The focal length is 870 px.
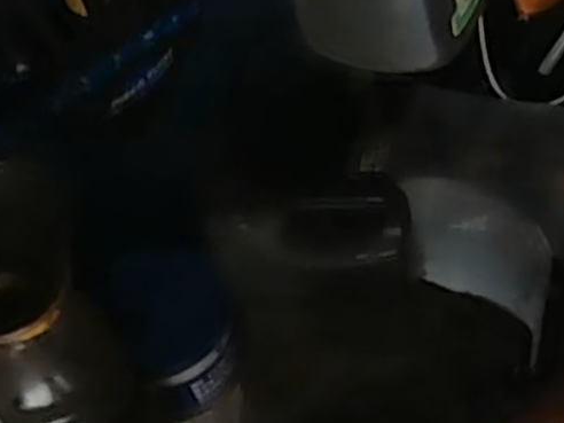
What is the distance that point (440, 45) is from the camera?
270 millimetres

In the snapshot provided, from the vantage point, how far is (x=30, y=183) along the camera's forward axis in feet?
1.432

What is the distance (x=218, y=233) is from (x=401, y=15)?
297 mm

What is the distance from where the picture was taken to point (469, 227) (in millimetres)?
614

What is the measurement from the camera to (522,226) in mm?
590

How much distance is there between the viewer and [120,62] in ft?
1.631

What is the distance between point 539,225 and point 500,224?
1.07 inches

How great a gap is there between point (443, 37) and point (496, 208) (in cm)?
36.6

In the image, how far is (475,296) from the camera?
693 mm

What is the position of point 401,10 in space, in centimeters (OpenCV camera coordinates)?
(4.0, -6.7, 29.1)

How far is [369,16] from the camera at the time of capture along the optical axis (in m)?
0.293

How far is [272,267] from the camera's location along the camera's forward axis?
1.897 ft

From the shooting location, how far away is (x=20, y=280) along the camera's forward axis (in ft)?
1.484

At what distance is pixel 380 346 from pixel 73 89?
0.297 meters

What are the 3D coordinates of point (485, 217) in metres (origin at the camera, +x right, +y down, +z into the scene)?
(0.145, 0.004, 0.610)

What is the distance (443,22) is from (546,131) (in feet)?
1.365

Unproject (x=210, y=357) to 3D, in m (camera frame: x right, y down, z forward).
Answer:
(-0.049, 0.103, 0.627)
